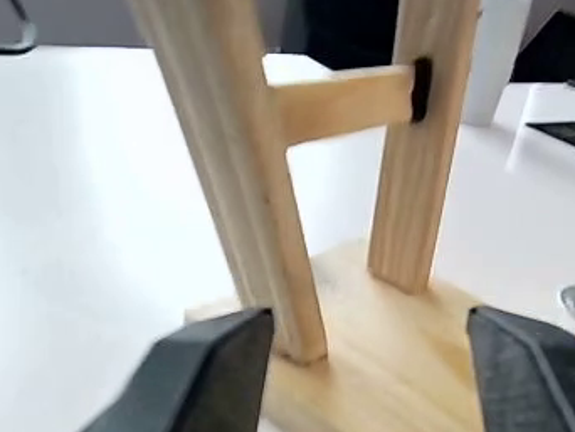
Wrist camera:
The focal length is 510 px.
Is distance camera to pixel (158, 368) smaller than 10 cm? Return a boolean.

True

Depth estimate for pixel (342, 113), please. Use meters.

I'd say 0.187 m.

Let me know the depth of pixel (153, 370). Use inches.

Looks like 2.7 in.

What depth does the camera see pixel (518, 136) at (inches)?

Depth: 26.3 in.

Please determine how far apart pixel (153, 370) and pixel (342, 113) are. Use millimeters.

That's roughly 136 mm.

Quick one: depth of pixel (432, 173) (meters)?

Approximately 0.225 m.

